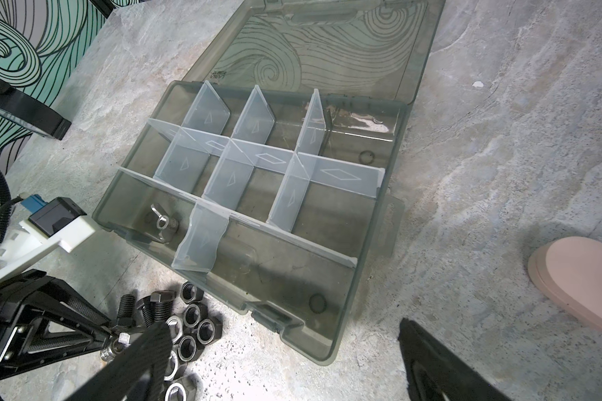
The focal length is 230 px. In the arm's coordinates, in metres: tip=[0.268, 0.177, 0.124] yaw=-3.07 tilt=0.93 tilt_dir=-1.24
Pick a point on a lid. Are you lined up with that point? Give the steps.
Lid: at (340, 47)
Where the gripper would land, going straight down: (323, 322)
Gap right in the picture ≈ 0.047 m
Gap up in the picture ≈ 0.300 m
Picture right, in the arm's axes = (cos(yaw), sin(yaw)) = (cos(-3.07), sin(-3.07)) = (-0.997, -0.072)
Picture up, in the arm's axes = (-sin(yaw), cos(yaw)) = (0.072, -0.997)
Move = gap right · picture right + gap up · picture up = 0.047 · (-0.997, -0.072) + 0.300 · (0.072, -0.997) = (-0.025, -0.302) m
Target = tip + move = (0.268, 0.177) + (-0.025, -0.302) = (0.243, -0.125) m
Length of the move = √((-0.025)² + (-0.302)²) = 0.303 m
Lined up (within 0.02 m)? 0.303 ≥ 0.02, so no
